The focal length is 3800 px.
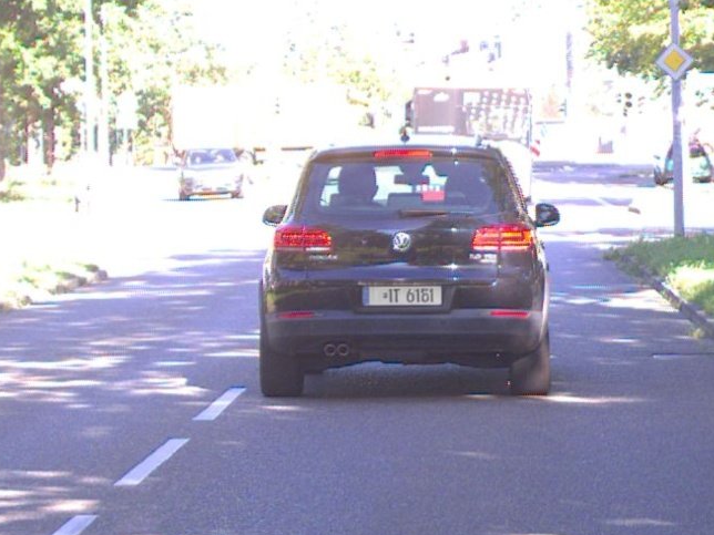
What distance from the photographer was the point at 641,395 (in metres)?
23.9

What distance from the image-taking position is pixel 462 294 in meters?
23.0

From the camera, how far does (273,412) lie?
22258 mm

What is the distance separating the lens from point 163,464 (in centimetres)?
1870

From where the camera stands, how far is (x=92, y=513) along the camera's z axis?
53.2 feet

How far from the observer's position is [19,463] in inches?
745

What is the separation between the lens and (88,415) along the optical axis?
74.5 feet

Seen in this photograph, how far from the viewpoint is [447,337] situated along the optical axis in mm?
22957

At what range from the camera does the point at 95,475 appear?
1811 cm
